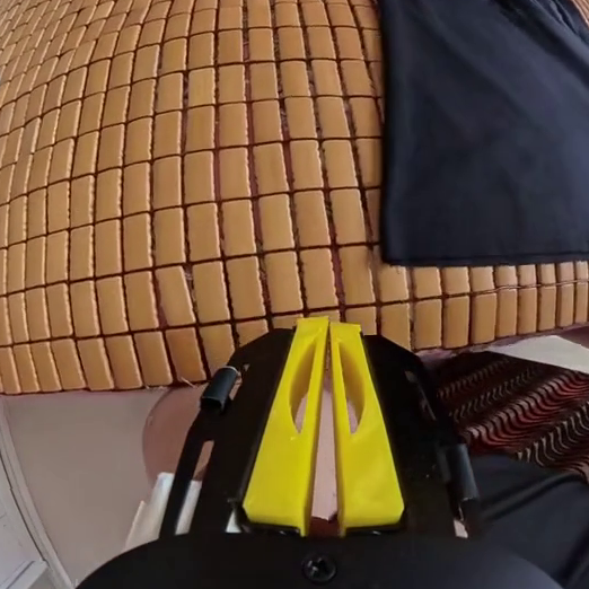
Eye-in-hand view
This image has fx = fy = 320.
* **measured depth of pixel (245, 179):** 22.0 cm
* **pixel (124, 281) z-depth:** 21.4 cm
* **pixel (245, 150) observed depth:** 22.1 cm
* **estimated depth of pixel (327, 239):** 21.7 cm
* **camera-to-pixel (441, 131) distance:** 21.8 cm
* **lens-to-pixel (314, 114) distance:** 22.5 cm
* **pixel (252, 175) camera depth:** 22.2 cm
